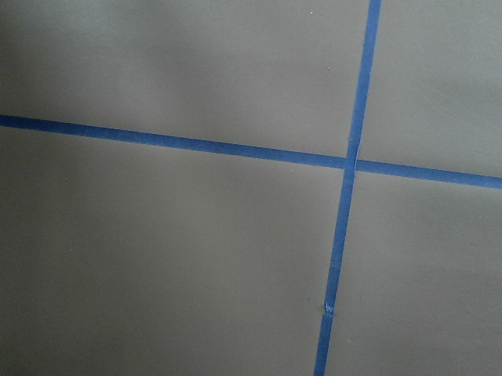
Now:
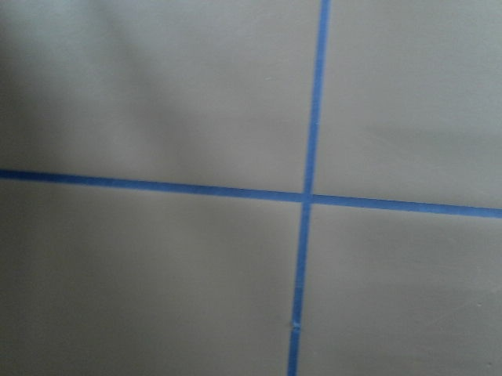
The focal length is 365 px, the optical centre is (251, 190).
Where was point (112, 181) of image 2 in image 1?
[119, 133]
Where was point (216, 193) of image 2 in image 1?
[242, 153]
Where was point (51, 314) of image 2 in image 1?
[48, 284]
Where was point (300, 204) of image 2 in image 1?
[342, 170]
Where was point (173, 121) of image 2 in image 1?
[194, 63]
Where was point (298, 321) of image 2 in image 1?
[331, 305]
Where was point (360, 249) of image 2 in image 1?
[409, 226]
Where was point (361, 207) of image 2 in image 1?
[415, 178]
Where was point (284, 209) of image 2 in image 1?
[322, 176]
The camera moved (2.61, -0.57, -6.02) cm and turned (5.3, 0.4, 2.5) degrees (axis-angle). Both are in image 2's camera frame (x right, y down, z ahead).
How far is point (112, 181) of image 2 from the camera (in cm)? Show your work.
In image 1: (119, 133)
Lens distortion: small
Corrected for the turn = (119, 133) rotated by (-5.3, -0.4, -2.5) degrees = (116, 173)
Parallax in y = 173 - 181 = -8 px, too small to triangulate
Depth by eye ≈ 38.9 cm
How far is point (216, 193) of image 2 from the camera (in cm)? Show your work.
In image 1: (242, 153)
Lens distortion: small
Corrected for the turn = (242, 153) rotated by (-5.3, -0.4, -2.5) degrees = (239, 187)
Parallax in x = 239 - 216 = 23 px
Pixels from centre = 239 - 251 = -12 px
Depth = (focal length · move right - pixels from centre · move ahead) / parallax = (365 · 2.61 - (-12) · (-6.02)) / 23 = (952.65 - 72.24) / 23 = 880.41 / 23 = 38.3 cm
